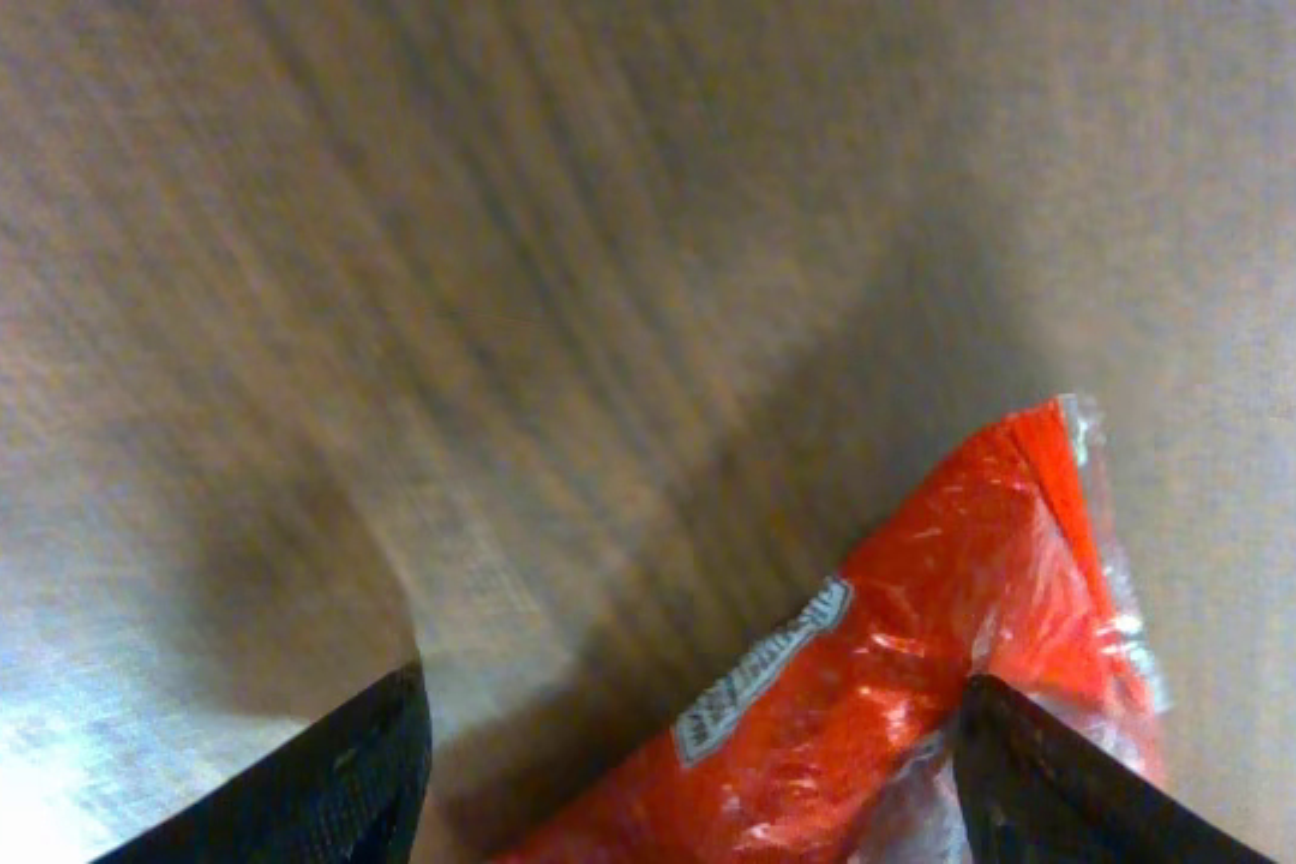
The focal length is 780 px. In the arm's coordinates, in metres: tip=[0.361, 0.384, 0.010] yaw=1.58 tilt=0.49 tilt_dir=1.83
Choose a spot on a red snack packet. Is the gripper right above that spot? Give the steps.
Red snack packet: at (968, 591)
Spot straight below the gripper: (622, 633)
Gap right in the picture ≈ 0.040 m
Gap up in the picture ≈ 0.010 m
Picture right, in the arm's axes = (cos(yaw), sin(yaw)) = (cos(1.58), sin(1.58)) = (-0.009, 1.000)
Picture up, in the arm's axes = (-sin(yaw), cos(yaw)) = (-1.000, -0.009)
Move = gap right × picture right + gap up × picture up = 0.040 × (-0.009, 1.000) + 0.010 × (-1.000, -0.009) = (-0.010, 0.040) m
New position = tip + move = (0.361, 0.384) + (-0.010, 0.040) = (0.351, 0.424) m
Length of the move = √((-0.010)² + 0.040²) = 0.041 m
Lined up (within 0.02 m)? 0.041 ≥ 0.02, so no
